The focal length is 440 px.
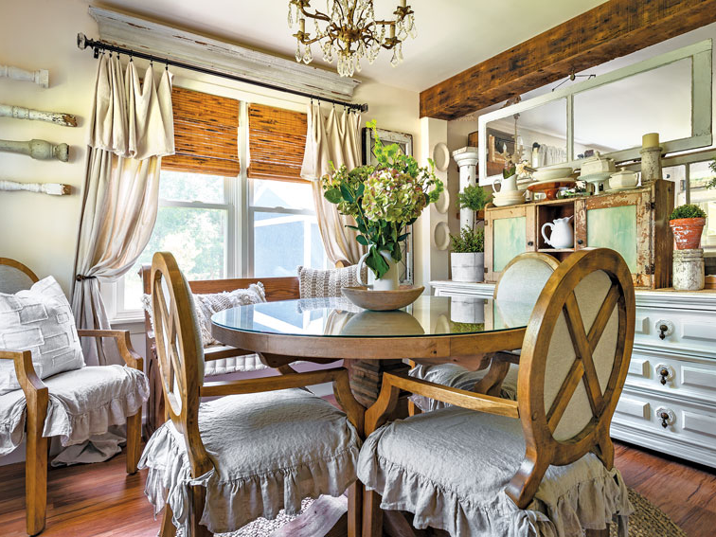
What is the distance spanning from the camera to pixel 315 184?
11.9 feet

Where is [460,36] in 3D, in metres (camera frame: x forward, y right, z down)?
(3.19, 0.75, -1.68)

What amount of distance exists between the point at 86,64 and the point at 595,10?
3.18m

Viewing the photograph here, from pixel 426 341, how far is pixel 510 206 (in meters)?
2.30

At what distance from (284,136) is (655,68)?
2.54m

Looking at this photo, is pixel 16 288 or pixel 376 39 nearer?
pixel 376 39

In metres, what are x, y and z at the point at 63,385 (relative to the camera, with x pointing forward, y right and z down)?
(1.95, -1.27, 0.51)

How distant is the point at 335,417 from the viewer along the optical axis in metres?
1.35

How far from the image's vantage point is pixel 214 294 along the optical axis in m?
2.95

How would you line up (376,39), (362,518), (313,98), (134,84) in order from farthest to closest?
1. (313,98)
2. (134,84)
3. (376,39)
4. (362,518)

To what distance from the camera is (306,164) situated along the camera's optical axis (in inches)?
139

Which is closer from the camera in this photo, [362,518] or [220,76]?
[362,518]

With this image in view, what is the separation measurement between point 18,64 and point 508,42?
3.17m

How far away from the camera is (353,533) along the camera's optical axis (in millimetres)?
1380

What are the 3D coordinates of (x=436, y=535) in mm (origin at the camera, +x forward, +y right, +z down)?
(1580, 281, 956)

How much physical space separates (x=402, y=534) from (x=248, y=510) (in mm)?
693

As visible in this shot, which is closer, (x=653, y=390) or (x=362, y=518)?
(x=362, y=518)

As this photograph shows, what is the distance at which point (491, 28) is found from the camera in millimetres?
3068

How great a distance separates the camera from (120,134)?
2738 mm

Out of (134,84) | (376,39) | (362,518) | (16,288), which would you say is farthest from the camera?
(134,84)

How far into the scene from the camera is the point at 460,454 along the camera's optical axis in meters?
1.08

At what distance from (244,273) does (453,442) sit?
8.32 feet

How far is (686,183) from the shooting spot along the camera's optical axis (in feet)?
8.71
